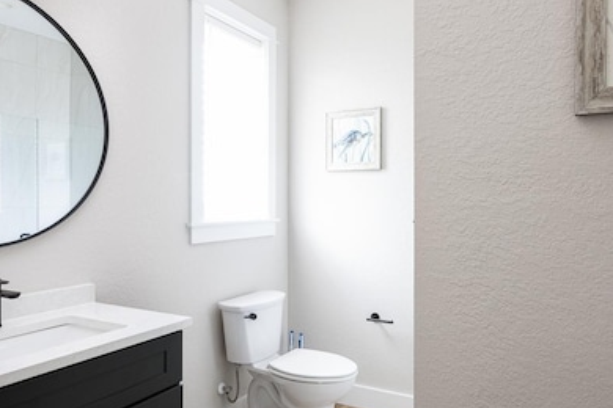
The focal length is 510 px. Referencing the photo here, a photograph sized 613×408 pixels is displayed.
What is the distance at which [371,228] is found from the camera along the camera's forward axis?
121 inches

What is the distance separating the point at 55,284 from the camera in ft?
6.62

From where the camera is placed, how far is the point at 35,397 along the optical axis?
1389mm

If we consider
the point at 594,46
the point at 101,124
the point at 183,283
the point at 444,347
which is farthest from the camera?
the point at 183,283

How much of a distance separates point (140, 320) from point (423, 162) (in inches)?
48.3

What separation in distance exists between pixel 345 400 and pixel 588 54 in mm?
2736

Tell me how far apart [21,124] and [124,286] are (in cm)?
77

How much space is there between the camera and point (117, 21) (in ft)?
7.35

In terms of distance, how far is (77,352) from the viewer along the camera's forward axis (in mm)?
1481

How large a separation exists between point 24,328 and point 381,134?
80.3 inches

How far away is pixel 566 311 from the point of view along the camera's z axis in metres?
0.96

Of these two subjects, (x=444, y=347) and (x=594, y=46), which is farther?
(x=444, y=347)

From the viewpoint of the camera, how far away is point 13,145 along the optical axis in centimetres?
189

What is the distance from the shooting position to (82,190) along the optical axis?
2.09m

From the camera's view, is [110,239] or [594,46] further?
[110,239]

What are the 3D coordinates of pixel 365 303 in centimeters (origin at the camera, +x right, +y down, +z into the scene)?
(37, 62, 311)

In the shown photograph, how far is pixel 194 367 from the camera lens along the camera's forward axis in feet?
8.57

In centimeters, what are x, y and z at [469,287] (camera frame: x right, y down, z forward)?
(35, 18, 106)

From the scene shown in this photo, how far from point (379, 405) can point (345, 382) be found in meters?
0.74

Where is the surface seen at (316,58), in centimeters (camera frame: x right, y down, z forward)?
(7, -94, 327)

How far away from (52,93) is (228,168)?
1.09m

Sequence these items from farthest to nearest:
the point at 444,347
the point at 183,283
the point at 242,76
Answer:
the point at 242,76, the point at 183,283, the point at 444,347

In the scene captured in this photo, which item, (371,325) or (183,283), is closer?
(183,283)
